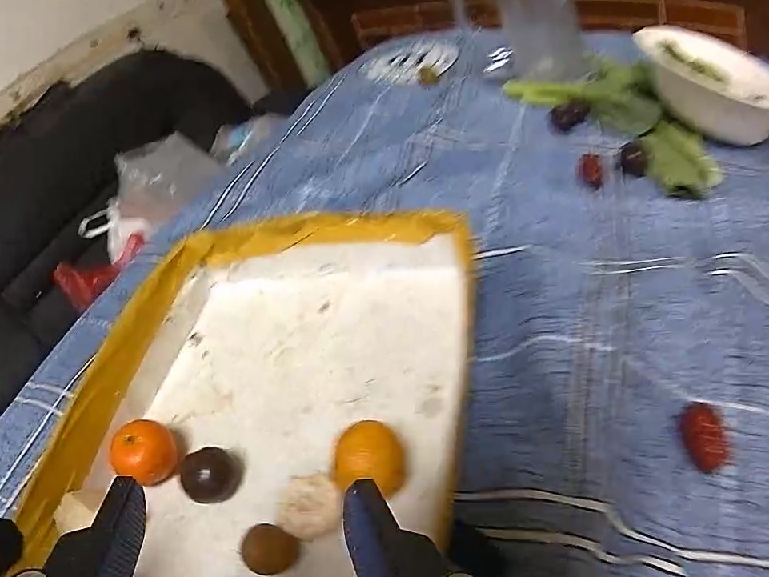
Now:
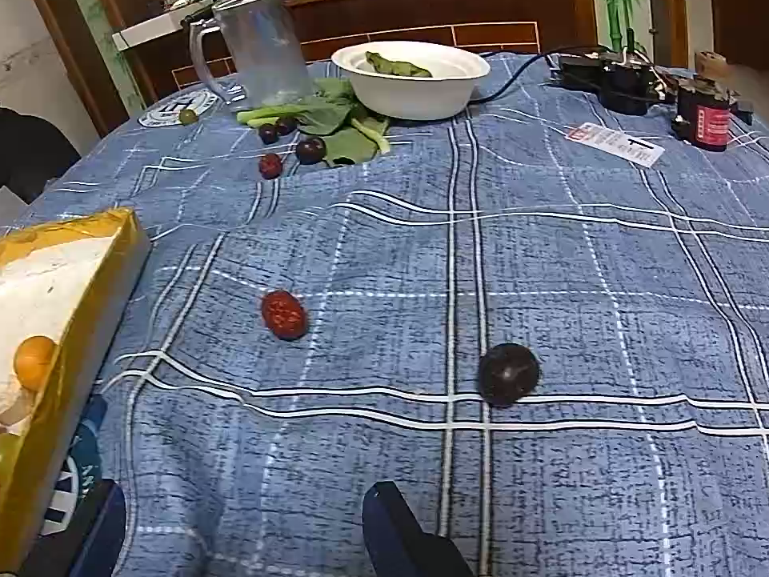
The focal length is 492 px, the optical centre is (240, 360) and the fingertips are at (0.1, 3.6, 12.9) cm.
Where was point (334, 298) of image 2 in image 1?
[742, 413]
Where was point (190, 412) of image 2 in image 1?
out of view
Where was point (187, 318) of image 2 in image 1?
[609, 437]
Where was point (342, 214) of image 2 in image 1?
[730, 286]
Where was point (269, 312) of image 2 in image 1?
[692, 431]
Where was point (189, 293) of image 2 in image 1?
[607, 391]
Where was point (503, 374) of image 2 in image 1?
out of view
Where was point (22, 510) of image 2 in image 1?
out of view
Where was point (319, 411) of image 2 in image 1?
out of view
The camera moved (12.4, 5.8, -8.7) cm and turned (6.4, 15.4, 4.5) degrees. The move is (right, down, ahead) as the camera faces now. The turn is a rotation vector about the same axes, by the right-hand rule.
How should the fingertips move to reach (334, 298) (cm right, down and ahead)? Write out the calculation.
Match in image 1: (742, 413)
Lens distortion: too large to triangulate
Depth ≈ 26.1 cm
Right of the camera = (x − centre x) × depth ÷ focal length = (334 − 240) × 26.1 ÷ 492 = 5.0 cm
Down from the camera = (y − centre y) × depth ÷ focal length = (298 − 360) × 26.1 ÷ 492 = -3.3 cm
Offset = (right, down, depth) − fingertips = (5.0, -3.3, 26.1) − (0.1, 3.6, 12.9) = (4.9, -6.9, 13.2) cm
Between the fingers? no
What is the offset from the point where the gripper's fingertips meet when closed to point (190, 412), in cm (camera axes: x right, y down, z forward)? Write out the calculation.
Match in image 1: out of view, so can't triangulate
Depth ≈ 21.3 cm
Right of the camera = (x − centre x) × depth ÷ focal length = (190 − 240) × 21.3 ÷ 492 = -2.2 cm
Down from the camera = (y − centre y) × depth ÷ focal length = (412 − 360) × 21.3 ÷ 492 = 2.3 cm
Offset = (right, down, depth) − fingertips = (-2.2, 2.3, 21.3) − (0.1, 3.6, 12.9) = (-2.3, -1.3, 8.4) cm
Between the fingers? no
